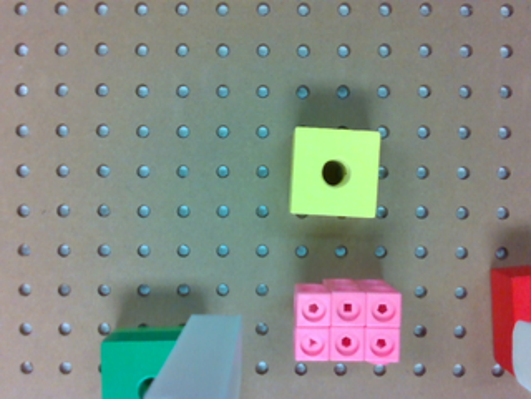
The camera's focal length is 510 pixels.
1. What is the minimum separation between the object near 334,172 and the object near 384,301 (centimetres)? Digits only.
4.1
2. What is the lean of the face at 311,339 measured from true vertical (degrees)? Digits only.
82
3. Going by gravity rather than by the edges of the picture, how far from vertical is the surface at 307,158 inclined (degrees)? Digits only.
88
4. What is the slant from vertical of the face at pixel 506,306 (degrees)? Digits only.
1
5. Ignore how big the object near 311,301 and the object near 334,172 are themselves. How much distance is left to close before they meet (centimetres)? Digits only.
4.0
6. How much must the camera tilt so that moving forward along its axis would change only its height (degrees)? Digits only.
2
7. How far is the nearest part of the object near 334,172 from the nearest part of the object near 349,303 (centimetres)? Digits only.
4.0
